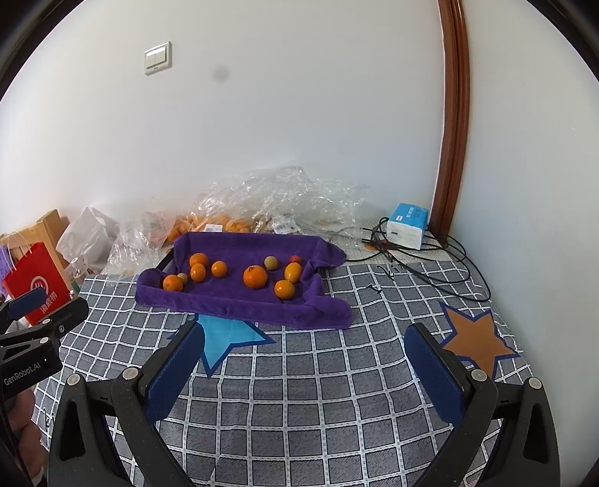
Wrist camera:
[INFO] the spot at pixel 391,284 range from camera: 0.41 meters
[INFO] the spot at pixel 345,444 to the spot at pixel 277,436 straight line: 0.08 meters
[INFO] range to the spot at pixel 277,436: 0.20 meters
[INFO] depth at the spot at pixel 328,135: 0.56 meters
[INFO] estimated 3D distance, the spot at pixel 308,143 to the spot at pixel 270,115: 0.12 meters
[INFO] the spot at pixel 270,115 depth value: 0.53 meters
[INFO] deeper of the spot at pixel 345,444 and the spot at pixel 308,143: the spot at pixel 308,143
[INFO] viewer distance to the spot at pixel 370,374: 0.26 meters
